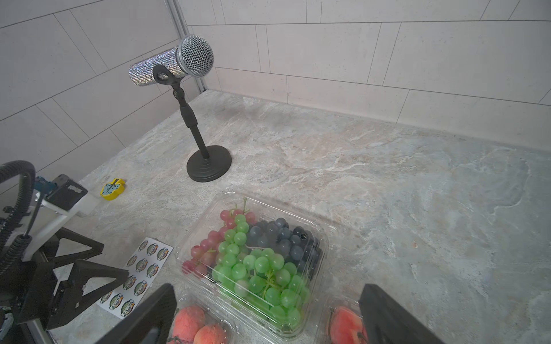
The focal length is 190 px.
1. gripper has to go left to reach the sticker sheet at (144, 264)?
yep
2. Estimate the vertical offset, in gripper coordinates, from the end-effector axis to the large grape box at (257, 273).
down 12.1 cm
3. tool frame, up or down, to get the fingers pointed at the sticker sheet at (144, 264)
down
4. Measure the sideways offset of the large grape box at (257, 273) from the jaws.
left 1.4 cm
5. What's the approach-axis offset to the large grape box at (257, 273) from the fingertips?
11.2 cm
